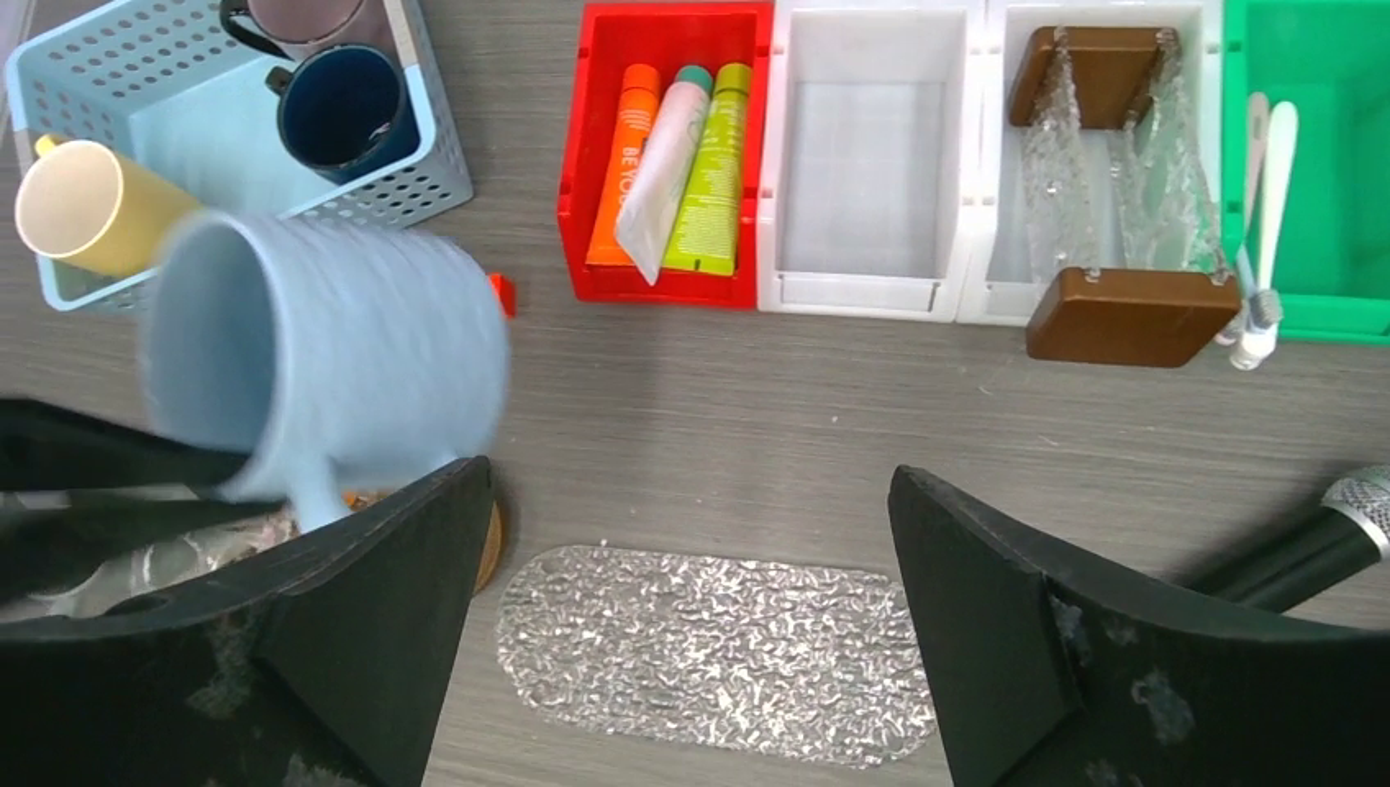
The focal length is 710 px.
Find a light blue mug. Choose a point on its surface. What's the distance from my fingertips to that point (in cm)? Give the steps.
Where the fingertips would meet: at (684, 476), depth ≈ 14.9 cm
Light blue mug: at (325, 356), depth ≈ 20.7 cm
Forward = object depth − fingertip depth = 20.7 − 14.9 = 5.8 cm
Right of the fingertips ≈ -10.7 cm
Down from the fingertips ≈ -2.8 cm
Straight-line distance = √(forward² + right² + down²) = √(5.8² + (-10.7)² + (-2.8)²) = 12.5 cm
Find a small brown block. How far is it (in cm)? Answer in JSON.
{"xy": [1136, 318], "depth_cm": 33.2}
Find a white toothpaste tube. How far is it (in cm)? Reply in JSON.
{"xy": [672, 143], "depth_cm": 45.0}
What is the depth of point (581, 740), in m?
0.461
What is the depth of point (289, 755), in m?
0.077
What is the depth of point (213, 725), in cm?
6.5
